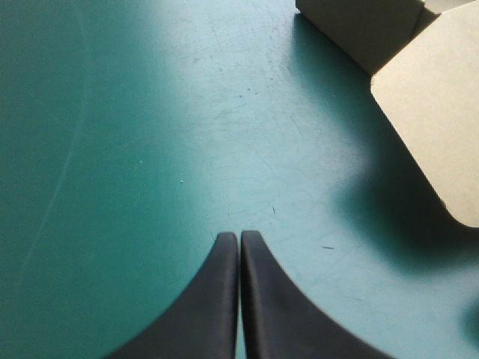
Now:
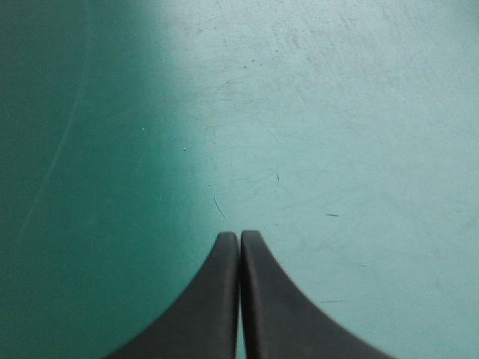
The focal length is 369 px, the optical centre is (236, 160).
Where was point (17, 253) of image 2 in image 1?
[18, 292]
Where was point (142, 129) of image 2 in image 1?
[140, 161]
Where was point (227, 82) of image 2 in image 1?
[224, 112]
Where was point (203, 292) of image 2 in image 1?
on the gripper
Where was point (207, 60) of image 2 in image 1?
[204, 90]
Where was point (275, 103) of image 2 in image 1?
[271, 133]
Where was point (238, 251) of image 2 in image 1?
on the gripper
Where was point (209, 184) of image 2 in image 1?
[207, 217]
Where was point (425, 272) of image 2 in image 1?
[418, 305]
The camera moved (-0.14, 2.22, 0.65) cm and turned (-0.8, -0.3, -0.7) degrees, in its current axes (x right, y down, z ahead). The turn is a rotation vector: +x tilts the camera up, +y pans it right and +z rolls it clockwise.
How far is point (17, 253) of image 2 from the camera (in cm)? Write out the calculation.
Match in image 1: (18, 292)
Lens distortion: small
Corrected for the turn = (18, 292) rotated by (0.8, 0.3, 0.7) degrees = (20, 283)
Disparity in y = 283 - 253 = 30 px
Pixels from centre = 283 - 160 = 123 px
Depth = (focal length × move down - pixels from centre × move ahead) / disparity = (369 × 2.22 - 123 × 0.65) / 30 = (819.18 - 79.95) / 30 = 739.23 / 30 = 24.6 cm
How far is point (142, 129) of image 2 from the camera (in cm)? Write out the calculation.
Match in image 1: (140, 161)
Lens distortion: small
Corrected for the turn = (140, 161) rotated by (0.8, 0.3, 0.7) degrees = (142, 155)
Disparity in y = 155 - 129 = 26 px
Pixels from centre = 155 - 160 = -5 px
Depth = (focal length × move down - pixels from centre × move ahead) / disparity = (369 × 2.22 - (-5) × 0.65) / 26 = (819.18 - (-3.25)) / 26 = 822.43 / 26 = 31.6 cm
